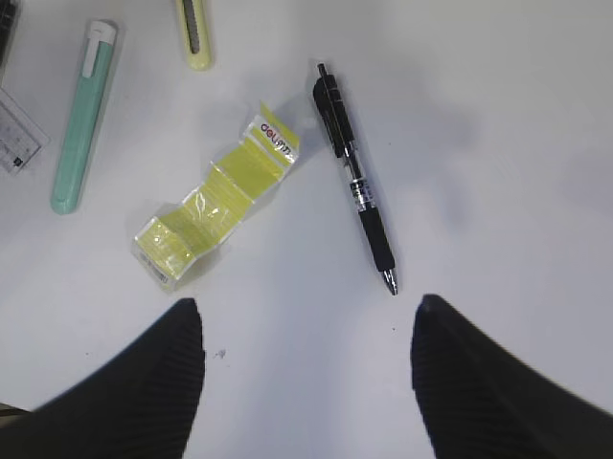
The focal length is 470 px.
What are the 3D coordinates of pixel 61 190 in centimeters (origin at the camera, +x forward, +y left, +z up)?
(31.3, 16.3, 1.4)

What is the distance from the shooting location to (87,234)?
12.49 inches

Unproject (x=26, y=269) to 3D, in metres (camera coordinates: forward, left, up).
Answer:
(0.324, 0.193, -0.039)

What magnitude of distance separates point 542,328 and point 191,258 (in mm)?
211

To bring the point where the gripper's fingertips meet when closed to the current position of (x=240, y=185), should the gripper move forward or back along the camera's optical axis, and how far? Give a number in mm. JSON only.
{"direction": "forward", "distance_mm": 167}

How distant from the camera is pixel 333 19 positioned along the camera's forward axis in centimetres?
29.1

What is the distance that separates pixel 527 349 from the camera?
0.28 metres

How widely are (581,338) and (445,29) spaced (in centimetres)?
19.7

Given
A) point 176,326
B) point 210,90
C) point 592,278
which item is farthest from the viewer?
point 210,90

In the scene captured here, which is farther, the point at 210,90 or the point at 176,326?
the point at 210,90

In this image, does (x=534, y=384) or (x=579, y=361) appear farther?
(x=579, y=361)

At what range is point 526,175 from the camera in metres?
0.28

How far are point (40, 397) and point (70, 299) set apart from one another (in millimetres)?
71

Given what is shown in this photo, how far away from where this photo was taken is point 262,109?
27.9 cm

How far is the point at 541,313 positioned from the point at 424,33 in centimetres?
17.9

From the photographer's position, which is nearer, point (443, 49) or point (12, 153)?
point (443, 49)

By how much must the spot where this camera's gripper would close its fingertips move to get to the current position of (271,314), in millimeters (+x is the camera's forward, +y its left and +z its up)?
(178, 22, -40)

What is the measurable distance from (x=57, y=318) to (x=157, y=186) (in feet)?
0.38

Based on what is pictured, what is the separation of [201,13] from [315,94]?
9.0cm

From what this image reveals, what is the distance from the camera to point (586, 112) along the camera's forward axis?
27.0cm

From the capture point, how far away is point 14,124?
0.32 meters

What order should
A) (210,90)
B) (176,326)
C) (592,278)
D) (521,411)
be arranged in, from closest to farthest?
(521,411)
(176,326)
(592,278)
(210,90)

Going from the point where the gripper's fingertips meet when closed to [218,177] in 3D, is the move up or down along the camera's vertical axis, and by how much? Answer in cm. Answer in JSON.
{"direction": "up", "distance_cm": 4.7}

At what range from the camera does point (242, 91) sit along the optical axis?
11.83 inches

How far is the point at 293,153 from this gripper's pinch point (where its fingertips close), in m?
0.17

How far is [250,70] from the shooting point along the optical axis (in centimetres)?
30.0

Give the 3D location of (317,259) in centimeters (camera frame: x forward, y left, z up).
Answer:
(29.4, -0.6, -3.0)
